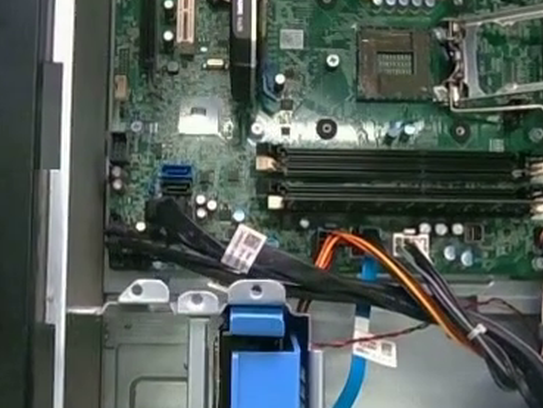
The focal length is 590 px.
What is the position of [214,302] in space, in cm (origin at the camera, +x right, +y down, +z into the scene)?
(-1.7, 3.0, 17.4)

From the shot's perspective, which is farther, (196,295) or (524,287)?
(524,287)

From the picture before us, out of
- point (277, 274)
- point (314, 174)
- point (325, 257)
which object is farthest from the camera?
point (314, 174)

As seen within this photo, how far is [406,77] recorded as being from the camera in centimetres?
33.9

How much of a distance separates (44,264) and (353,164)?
19.6cm

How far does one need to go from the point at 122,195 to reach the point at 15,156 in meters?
0.157

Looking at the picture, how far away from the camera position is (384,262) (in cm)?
27.6

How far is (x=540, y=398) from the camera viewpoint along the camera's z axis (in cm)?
23.9

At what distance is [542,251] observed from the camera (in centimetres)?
32.4

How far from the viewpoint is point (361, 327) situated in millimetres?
270

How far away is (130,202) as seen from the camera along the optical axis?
1.043ft

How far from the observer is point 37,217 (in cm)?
16.2

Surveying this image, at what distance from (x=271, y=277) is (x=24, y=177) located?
0.397ft

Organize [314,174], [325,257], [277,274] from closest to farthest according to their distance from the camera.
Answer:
[277,274], [325,257], [314,174]

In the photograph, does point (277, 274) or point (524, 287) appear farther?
point (524, 287)

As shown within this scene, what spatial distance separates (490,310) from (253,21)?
0.200 m

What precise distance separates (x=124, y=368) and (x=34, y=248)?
6.94 inches

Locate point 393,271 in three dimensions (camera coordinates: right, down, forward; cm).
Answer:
(5.6, 3.2, 27.3)

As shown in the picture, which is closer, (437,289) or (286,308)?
(286,308)

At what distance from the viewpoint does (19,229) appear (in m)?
0.159

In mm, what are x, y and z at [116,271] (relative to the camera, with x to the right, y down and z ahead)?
(-84, 37, 312)

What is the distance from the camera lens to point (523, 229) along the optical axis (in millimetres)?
331

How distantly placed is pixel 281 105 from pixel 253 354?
18.8cm
